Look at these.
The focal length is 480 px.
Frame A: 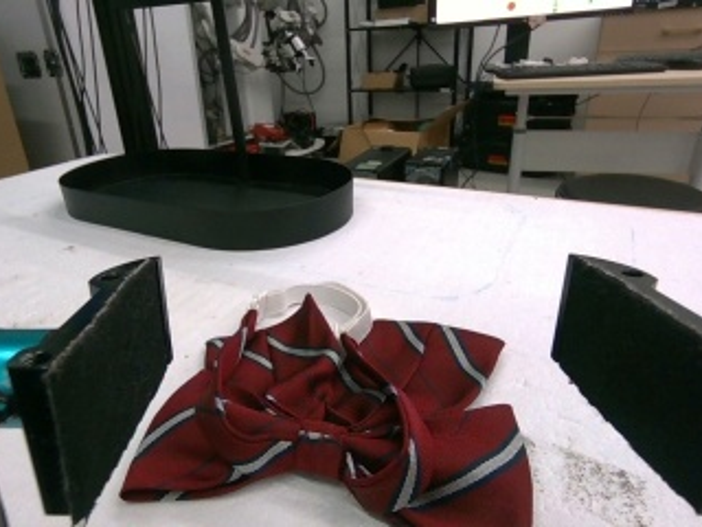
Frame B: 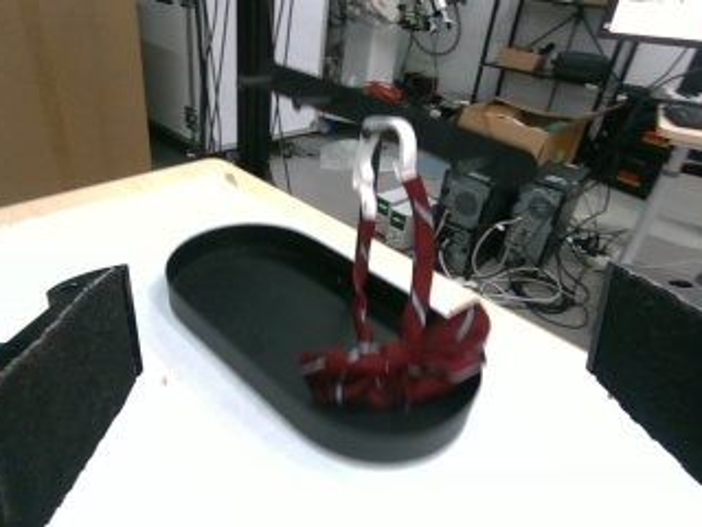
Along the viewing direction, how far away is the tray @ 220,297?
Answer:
From where the picture was taken, the tray @ 220,297 is about 0.42 m away.
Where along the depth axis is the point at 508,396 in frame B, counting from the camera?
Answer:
The point at 508,396 in frame B is at a depth of 0.38 m.
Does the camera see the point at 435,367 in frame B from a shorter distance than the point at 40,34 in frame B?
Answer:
yep
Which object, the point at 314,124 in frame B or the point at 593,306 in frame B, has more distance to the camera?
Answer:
Comparing the point at 314,124 in frame B with the point at 593,306 in frame B, the object at greater depth is the point at 314,124 in frame B.
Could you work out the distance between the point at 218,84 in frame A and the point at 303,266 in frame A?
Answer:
The 3D distance between the point at 218,84 in frame A and the point at 303,266 in frame A comes to 3.26 m.
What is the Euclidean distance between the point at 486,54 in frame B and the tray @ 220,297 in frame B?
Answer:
The segment joining the point at 486,54 in frame B and the tray @ 220,297 in frame B has a length of 3.02 m.
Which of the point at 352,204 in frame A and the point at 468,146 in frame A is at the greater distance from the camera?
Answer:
Seen from the camera, of the point at 352,204 in frame A and the point at 468,146 in frame A the further one is the point at 468,146 in frame A.
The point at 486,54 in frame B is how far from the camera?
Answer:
By my estimate, the point at 486,54 in frame B is 2.98 m from the camera.
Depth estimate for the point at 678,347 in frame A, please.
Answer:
The point at 678,347 in frame A sits 0.07 m from the camera.
